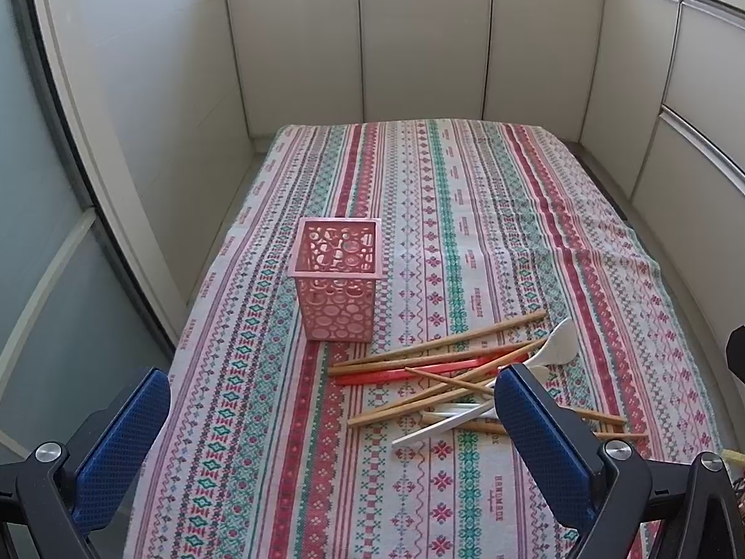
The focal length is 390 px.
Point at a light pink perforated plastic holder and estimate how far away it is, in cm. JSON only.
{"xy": [336, 254], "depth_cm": 39.7}
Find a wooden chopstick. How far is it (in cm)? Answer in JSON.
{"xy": [537, 315], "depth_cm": 38.9}
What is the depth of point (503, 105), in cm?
116.2
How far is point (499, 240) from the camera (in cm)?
49.7
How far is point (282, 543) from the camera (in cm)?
24.3
